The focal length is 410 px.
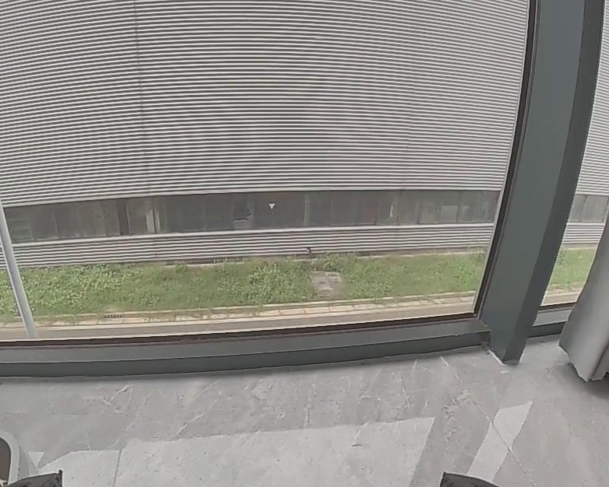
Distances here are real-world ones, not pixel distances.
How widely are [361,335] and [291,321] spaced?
182mm

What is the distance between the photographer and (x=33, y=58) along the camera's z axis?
0.647 m

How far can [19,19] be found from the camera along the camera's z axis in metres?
0.611

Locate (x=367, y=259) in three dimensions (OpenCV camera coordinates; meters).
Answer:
(0.153, 0.038, 0.994)

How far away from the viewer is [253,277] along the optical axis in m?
0.944

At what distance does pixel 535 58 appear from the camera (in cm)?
85.7

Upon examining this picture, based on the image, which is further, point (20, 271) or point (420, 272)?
point (420, 272)

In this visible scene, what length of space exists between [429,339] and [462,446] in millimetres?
323

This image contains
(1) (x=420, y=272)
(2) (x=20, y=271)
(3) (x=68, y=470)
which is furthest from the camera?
(1) (x=420, y=272)

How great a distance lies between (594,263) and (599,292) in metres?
0.075

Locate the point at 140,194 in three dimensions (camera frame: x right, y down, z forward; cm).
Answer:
(-34.1, -10.8, 80.7)

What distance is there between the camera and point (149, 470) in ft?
2.093

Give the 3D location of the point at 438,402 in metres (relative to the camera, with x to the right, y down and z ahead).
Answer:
(0.313, 0.355, 0.875)

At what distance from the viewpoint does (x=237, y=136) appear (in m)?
0.811

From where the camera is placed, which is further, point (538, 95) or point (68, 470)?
point (538, 95)

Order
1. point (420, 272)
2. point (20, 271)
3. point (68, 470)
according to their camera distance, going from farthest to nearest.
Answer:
point (420, 272) → point (20, 271) → point (68, 470)

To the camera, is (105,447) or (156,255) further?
(156,255)

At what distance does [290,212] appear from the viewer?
2.960ft

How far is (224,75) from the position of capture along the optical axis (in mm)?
758

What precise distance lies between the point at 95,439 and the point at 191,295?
0.390 metres

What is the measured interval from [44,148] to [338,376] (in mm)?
829

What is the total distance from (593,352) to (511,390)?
0.233 metres

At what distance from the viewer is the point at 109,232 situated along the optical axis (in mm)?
820
